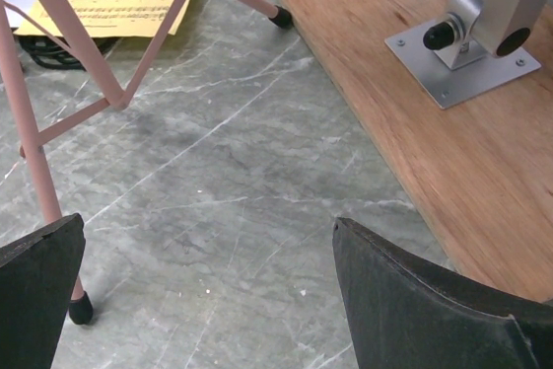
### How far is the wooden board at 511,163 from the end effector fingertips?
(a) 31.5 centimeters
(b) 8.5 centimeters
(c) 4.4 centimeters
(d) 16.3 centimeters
(a)

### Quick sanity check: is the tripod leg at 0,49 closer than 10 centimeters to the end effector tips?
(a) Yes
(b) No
(b)

